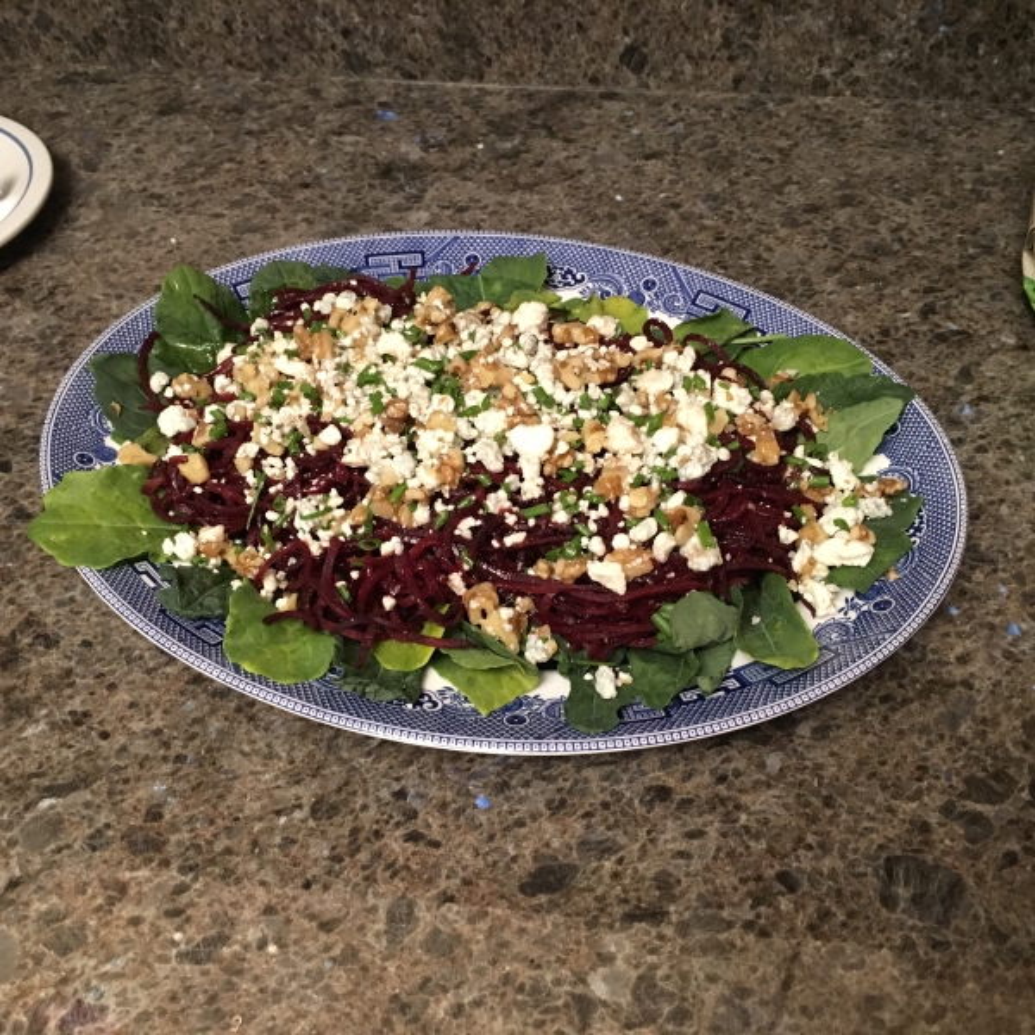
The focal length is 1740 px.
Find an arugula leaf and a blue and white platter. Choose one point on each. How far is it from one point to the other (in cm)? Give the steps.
Arugula leaf: at (100, 518), depth ≈ 70.0 cm
Blue and white platter: at (544, 715), depth ≈ 66.0 cm
Gap across the image ≈ 19.3 cm
Depth gap = 70.0 - 66.0 = 4.0 cm
Straight-line distance = √(gap across the image² + depth gap²) = √(19.3² + 4.0²) = 19.7 cm
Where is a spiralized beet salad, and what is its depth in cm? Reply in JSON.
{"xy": [485, 482], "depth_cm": 70.7}
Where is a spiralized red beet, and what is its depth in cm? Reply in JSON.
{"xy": [476, 552], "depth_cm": 69.4}
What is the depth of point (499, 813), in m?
0.653
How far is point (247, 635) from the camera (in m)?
0.663
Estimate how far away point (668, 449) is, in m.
0.710
